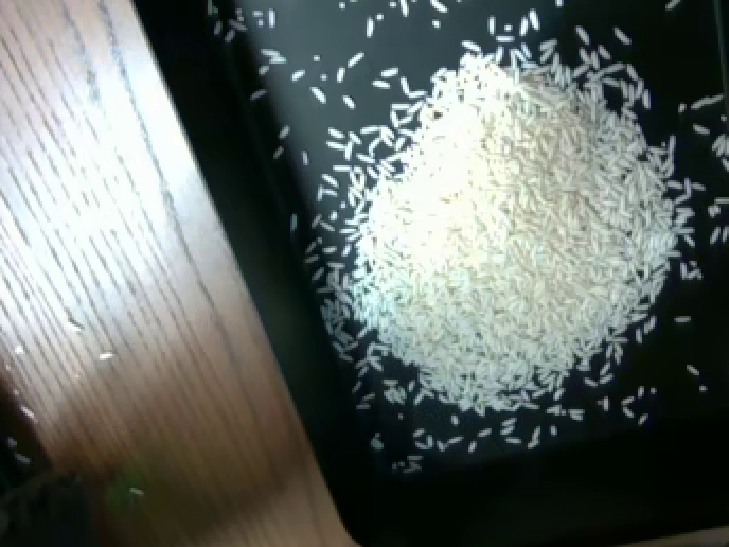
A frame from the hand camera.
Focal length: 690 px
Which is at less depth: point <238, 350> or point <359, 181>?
point <359, 181>

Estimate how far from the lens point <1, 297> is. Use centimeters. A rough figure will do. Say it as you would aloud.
twenty-nine centimetres

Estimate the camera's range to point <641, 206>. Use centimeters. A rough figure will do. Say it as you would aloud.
twenty-five centimetres

